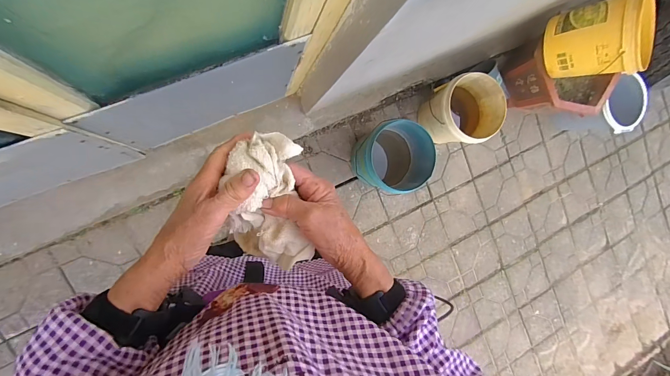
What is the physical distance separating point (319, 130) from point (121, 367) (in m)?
1.117

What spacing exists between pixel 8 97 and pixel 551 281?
2.089 metres

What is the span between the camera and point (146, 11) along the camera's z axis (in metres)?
0.490

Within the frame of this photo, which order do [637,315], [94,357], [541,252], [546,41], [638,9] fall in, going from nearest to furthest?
[94,357]
[638,9]
[546,41]
[541,252]
[637,315]

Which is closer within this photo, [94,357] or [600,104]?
[94,357]

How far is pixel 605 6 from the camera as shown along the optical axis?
1.036m

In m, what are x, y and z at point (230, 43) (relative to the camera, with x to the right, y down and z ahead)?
(-0.213, -0.293, 0.652)

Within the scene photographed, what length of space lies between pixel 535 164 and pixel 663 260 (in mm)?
1106

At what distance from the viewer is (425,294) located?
356 mm

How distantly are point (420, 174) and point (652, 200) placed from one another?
1.675 meters

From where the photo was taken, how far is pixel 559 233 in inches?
67.33

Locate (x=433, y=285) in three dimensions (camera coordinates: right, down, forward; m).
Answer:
(0.453, 0.451, 1.483)

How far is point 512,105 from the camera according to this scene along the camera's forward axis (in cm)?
148.8

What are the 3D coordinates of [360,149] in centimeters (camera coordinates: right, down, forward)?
(10.1, -15.0, 125.9)

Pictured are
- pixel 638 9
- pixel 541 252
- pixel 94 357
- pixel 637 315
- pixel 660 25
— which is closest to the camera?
pixel 94 357

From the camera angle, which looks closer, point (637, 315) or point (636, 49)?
point (636, 49)

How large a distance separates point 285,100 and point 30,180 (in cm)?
79.0

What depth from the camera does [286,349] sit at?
0.238m

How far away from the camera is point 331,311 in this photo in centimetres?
33.2

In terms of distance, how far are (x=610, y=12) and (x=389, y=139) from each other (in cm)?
81.6

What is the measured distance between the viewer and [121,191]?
108.4 centimetres

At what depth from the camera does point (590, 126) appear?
171.2cm

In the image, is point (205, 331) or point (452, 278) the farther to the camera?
point (452, 278)
